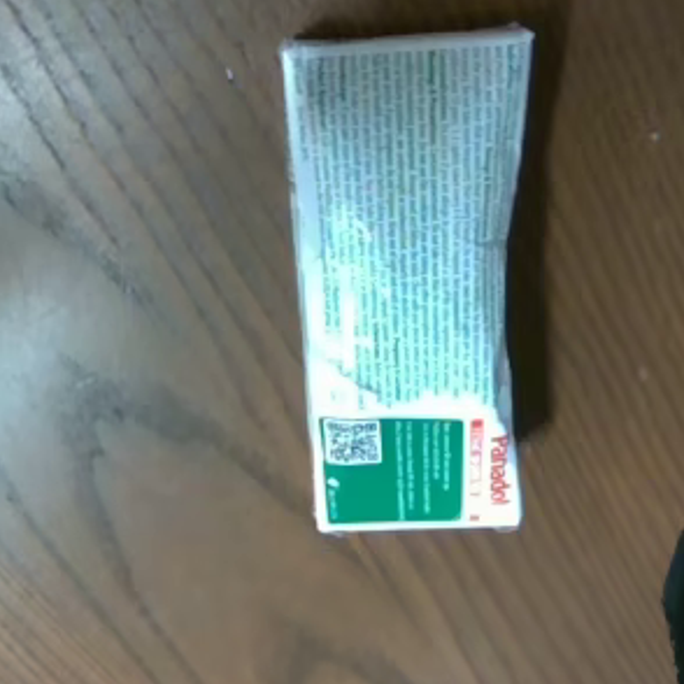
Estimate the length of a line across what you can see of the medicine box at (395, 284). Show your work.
Actual size ≈ 4.5 cm
Edges: (297, 291), (506, 278)
Size in pixels = sqrt((506 - 297)^2 + (291 - 278)^2) = 209 px
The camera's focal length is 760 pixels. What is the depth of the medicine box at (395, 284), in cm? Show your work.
Distance = focal length * actual size / size in pixels = 760 * 4.5 / 209 = 16.4 cm
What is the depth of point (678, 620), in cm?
9.3
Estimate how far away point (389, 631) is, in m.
0.245
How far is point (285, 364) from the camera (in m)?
0.205
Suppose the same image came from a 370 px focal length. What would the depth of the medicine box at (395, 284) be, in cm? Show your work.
Distance = focal length * actual size / size in pixels = 370 * 4.5 / 209 = 8.0 cm
